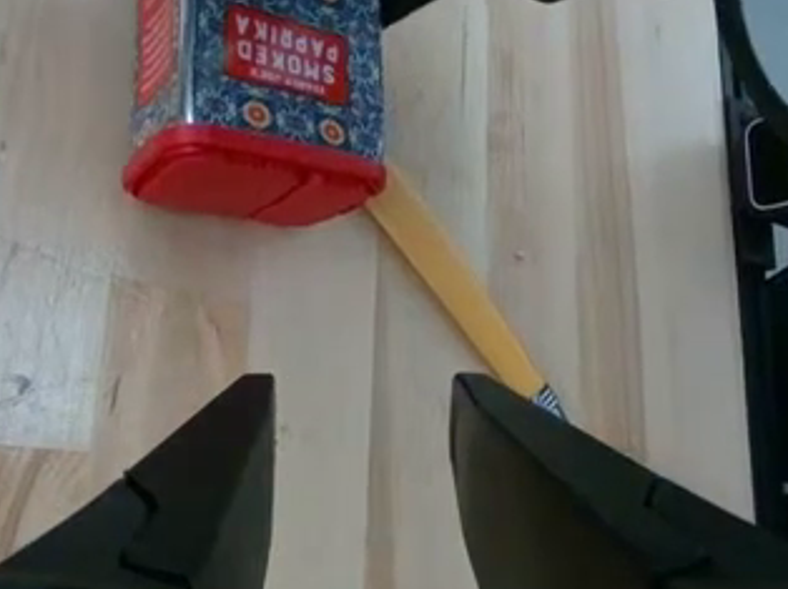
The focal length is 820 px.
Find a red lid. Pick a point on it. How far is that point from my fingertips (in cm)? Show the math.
Where the fingertips would meet: pixel (371, 405), depth ≈ 11.0 cm
Red lid: pixel (207, 169), depth ≈ 20.7 cm
Forward = object depth - fingertip depth = 20.7 - 11.0 = 9.7 cm
Right of the fingertips ≈ -3.3 cm
Down from the fingertips ≈ -4.3 cm
Straight-line distance = √(forward² + right² + down²) = √(9.7² + (-3.3)² + (-4.3)²) = 11.1 cm
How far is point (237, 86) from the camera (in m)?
0.206
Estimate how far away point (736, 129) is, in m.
0.369
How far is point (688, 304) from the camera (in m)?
0.337
